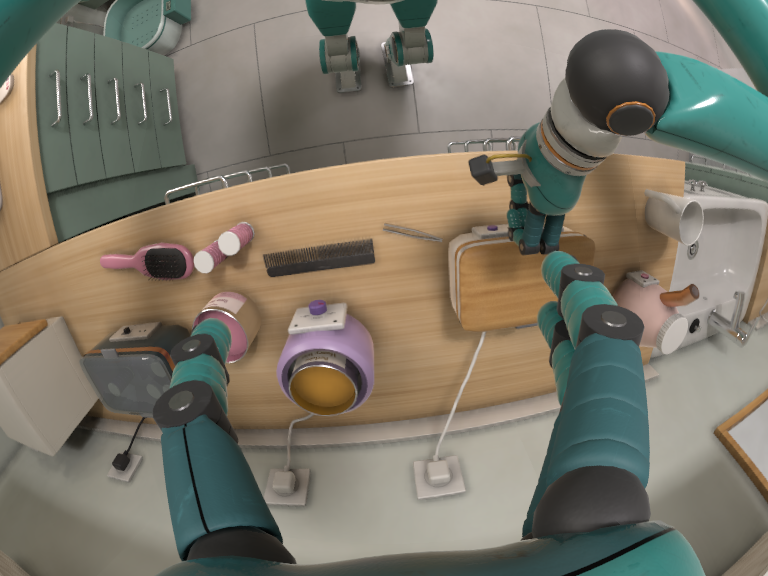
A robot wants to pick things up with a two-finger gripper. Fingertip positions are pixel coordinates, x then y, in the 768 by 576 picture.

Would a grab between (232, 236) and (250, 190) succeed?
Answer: No

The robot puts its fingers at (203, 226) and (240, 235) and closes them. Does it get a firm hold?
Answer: No

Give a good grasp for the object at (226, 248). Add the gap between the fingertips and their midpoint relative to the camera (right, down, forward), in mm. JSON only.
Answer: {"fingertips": [[227, 222], [247, 253]], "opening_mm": 55, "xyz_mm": [-215, -73, 443]}

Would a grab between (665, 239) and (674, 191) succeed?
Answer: Yes

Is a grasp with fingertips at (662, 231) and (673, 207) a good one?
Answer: No

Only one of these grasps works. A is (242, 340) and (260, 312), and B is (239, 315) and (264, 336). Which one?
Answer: A

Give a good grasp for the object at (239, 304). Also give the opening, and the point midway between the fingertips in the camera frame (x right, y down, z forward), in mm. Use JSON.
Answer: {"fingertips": [[238, 329], [265, 321]], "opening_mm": 52, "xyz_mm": [-212, 61, 490]}

